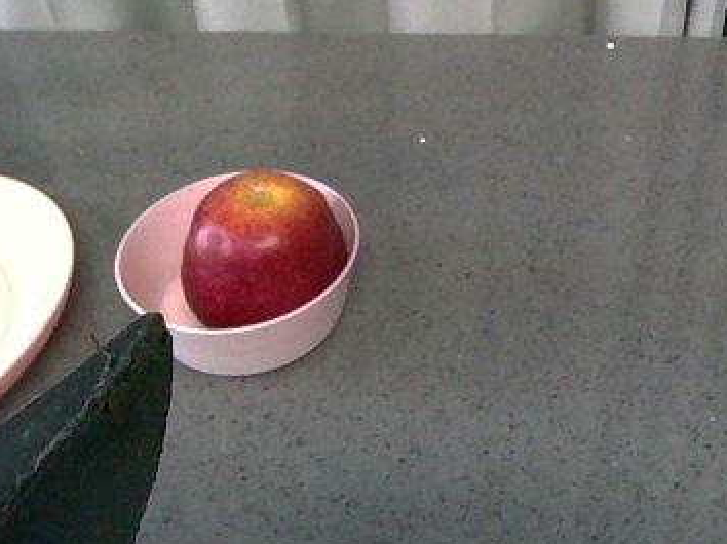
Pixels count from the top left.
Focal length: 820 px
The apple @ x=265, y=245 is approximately 0.077 m in width.
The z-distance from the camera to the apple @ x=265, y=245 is 0.378 m.
